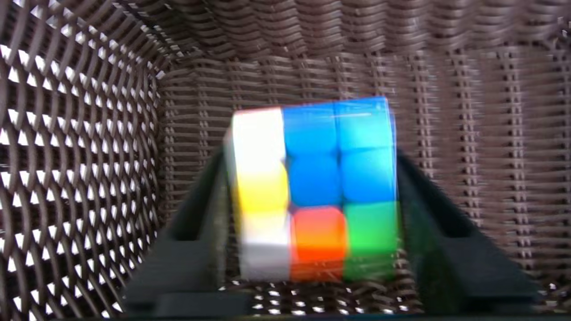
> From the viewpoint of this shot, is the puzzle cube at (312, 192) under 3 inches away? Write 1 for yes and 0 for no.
0
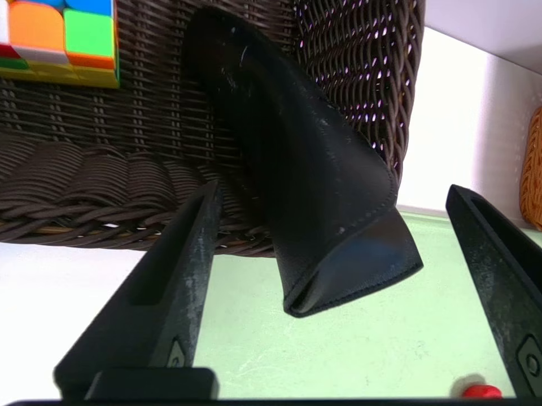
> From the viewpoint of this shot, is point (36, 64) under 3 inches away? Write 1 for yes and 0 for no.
0
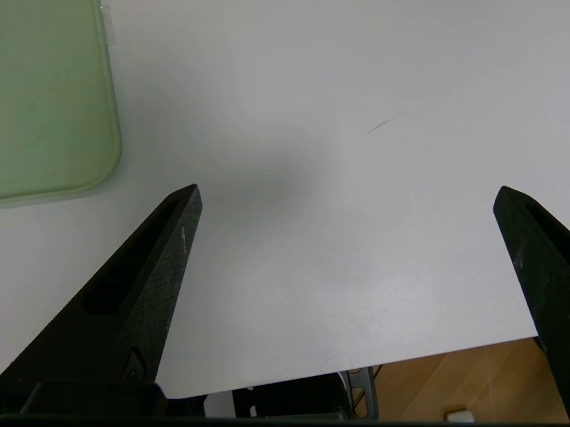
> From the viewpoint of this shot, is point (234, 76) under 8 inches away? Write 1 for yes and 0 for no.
0
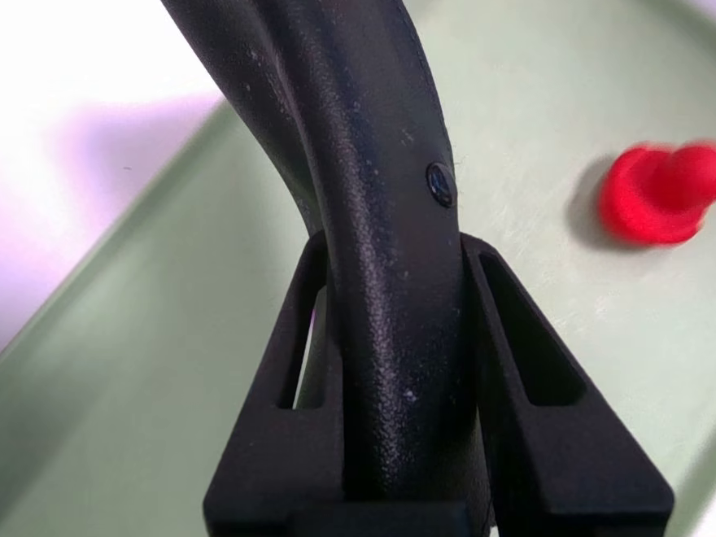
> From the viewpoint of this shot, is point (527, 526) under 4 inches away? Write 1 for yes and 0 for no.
1
